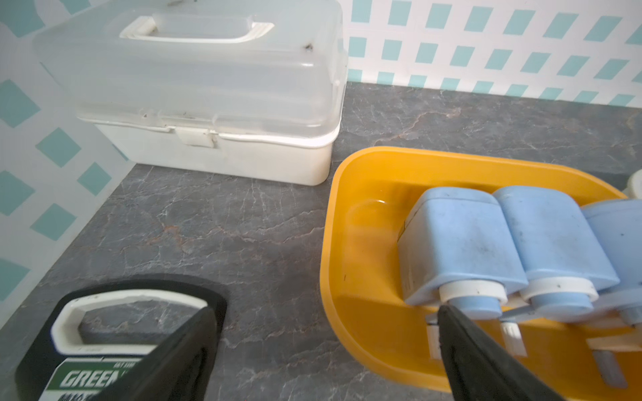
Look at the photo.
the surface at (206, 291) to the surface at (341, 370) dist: 0.121m
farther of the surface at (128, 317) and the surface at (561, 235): the surface at (128, 317)
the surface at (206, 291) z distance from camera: 0.184m
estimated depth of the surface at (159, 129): 0.205m
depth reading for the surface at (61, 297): 0.189m
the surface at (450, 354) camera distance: 0.083m
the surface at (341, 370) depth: 0.165m
